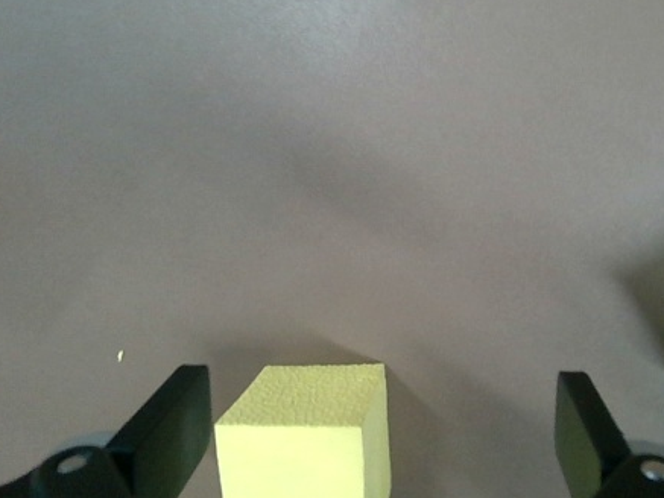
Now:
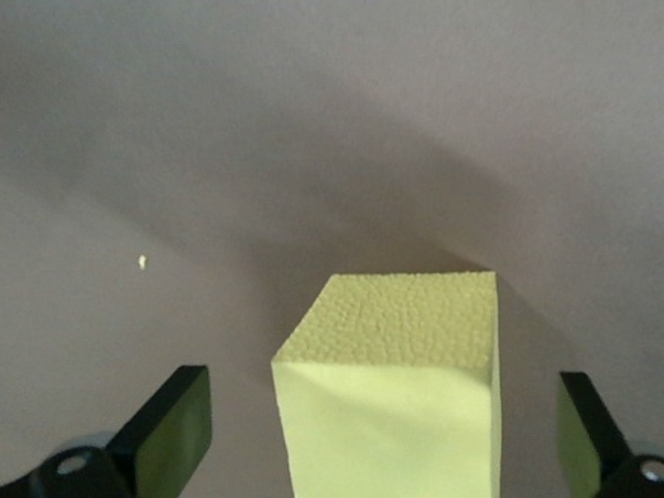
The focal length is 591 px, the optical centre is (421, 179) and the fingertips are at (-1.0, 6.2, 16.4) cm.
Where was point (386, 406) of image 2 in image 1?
[293, 456]
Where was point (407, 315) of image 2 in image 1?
[315, 393]
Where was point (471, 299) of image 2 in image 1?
[362, 383]
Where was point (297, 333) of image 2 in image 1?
[234, 406]
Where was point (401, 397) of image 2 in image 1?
[304, 450]
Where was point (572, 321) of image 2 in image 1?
[440, 402]
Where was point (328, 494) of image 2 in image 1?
out of view
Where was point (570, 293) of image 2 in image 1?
[439, 380]
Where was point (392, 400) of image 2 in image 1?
[298, 452]
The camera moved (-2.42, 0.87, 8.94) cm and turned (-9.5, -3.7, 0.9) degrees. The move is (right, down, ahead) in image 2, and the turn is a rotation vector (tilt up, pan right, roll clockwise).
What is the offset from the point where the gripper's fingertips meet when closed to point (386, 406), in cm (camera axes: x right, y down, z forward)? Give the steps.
Same point in image 1: (293, 456)
Lens distortion: small
Without the rotation = (293, 456) rotated by (9.5, 3.7, -0.9) degrees = (342, 343)
Parallax in y = 343 - 406 = -63 px
Pixels from centre = 343 - 179 = 164 px
Depth = (focal length * move down - pixels from centre * move ahead) / parallax = (591 * 0.87 - 164 * 8.94) / (-63) = (514.17 - 1466.16) / (-63) = -951.99 / (-63) = 15.1 cm
Right of the camera = (x - centre x) * depth / focal length = (386 - 421) * 15.1 / 591 = -0.9 cm
Down from the camera = (y - centre y) * depth / focal length = (406 - 179) * 15.1 / 591 = 5.8 cm
From the fingertips = (right, down, depth) - fingertips = (-0.9, 5.8, 15.1) - (-1.0, 6.2, 16.4) = (0.1, -0.4, -1.3) cm
Would the fingertips close on that exact spot? yes
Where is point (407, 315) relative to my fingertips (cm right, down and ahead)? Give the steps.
Same point in image 1: (315, 393)
Lens distortion: small
Without the rotation = (315, 393) rotated by (9.5, 3.7, -0.9) degrees = (360, 287)
Parallax in x = 360 - 407 = -47 px
Pixels from centre = 360 - 421 = -61 px
Depth = (focal length * move right - pixels from centre * move ahead) / parallax = (591 * (-2.42) - (-61) * 8.94) / (-47) = (-1430.22 - (-545.34)) / (-47) = -884.88 / (-47) = 18.8 cm
Right of the camera = (x - centre x) * depth / focal length = (407 - 421) * 18.8 / 591 = -0.4 cm
Down from the camera = (y - centre y) * depth / focal length = (315 - 179) * 18.8 / 591 = 4.3 cm
From the fingertips = (right, down, depth) - fingertips = (-0.4, 4.3, 18.8) - (-1.0, 6.2, 16.4) = (0.6, -1.9, 2.4) cm
Would the fingertips close on that exact spot? no
